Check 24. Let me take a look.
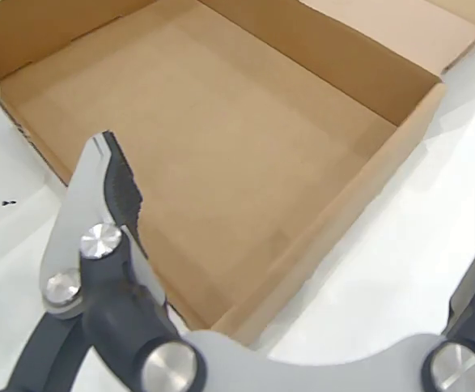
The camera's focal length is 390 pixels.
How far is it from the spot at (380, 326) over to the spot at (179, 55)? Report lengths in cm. 29.7
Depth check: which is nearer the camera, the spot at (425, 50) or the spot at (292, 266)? spot at (292, 266)
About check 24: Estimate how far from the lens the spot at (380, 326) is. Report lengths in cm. 24.8
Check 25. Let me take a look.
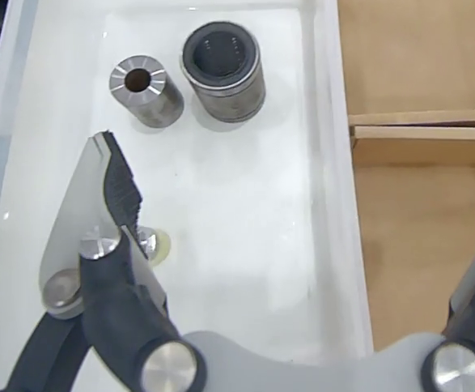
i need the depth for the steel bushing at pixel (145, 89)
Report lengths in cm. 29.4
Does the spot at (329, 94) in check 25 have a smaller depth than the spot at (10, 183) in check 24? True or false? True
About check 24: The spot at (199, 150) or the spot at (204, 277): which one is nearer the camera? spot at (204, 277)
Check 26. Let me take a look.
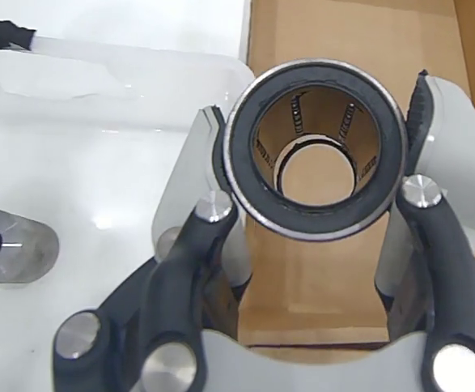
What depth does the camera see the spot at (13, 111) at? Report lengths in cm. 30.2
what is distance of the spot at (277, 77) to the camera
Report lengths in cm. 11.0
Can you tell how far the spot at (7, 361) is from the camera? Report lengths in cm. 28.4
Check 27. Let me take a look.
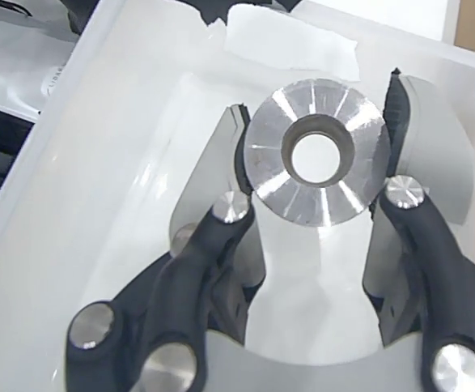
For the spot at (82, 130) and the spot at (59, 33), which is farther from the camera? spot at (59, 33)
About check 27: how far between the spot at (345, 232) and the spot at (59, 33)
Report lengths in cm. 47.6
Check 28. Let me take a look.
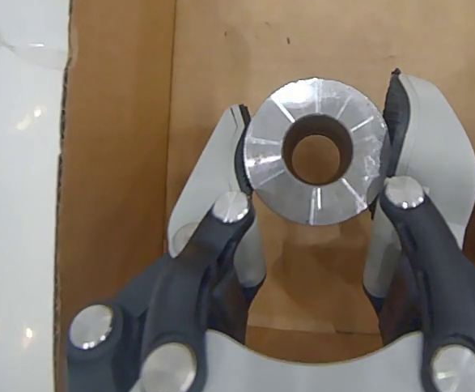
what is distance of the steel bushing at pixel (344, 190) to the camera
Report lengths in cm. 10.2
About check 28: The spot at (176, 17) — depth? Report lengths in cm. 16.8
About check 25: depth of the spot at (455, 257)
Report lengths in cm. 27.8
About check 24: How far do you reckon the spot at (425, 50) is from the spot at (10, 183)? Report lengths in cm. 32.1
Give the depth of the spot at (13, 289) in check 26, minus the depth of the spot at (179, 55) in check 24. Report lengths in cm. -9.3
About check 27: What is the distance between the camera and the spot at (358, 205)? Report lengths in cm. 10.4
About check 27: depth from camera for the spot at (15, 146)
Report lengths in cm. 61.5
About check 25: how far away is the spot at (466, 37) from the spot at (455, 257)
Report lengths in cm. 19.1
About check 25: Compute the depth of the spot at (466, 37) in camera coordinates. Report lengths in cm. 29.5
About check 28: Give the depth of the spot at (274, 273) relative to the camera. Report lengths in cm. 17.4
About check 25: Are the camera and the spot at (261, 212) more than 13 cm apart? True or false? True
